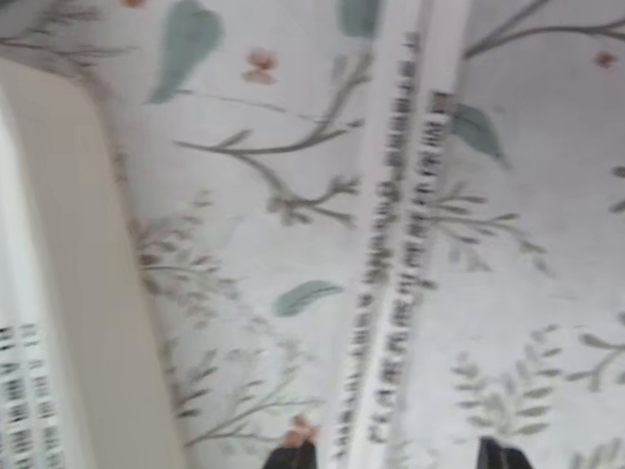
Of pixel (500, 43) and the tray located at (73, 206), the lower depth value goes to pixel (500, 43).
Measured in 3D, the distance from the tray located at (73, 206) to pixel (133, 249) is 0.027 m.
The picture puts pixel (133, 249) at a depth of 0.204 m.
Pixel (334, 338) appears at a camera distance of 0.183 m.
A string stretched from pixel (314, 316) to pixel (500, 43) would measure 0.089 m.
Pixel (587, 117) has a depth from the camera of 0.145 m.
